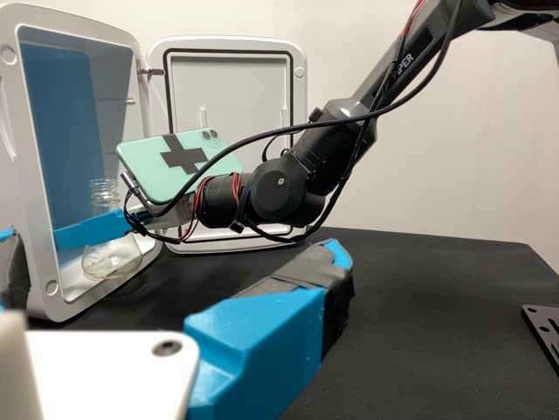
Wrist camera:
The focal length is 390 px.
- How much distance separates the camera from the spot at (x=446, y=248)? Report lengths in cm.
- 76.7 cm
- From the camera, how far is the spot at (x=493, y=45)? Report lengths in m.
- 0.726 m
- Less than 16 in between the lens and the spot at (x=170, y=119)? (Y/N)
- N
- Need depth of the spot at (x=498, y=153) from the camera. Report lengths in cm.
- 77.8 cm
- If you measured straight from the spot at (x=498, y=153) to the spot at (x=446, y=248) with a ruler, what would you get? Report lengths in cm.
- 21.4 cm
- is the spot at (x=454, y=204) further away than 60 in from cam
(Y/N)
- N
